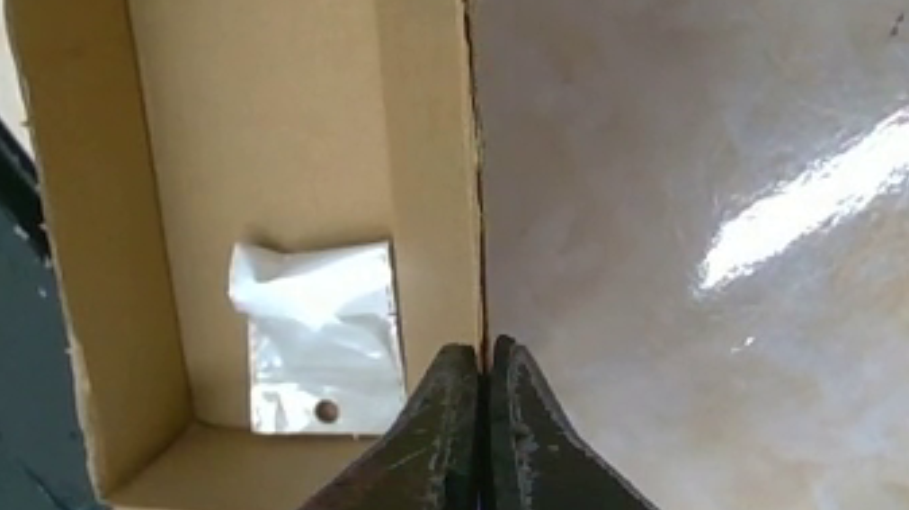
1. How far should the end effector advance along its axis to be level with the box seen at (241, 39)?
163 millimeters along the approach axis.
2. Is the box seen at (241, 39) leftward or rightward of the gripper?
My answer: left.
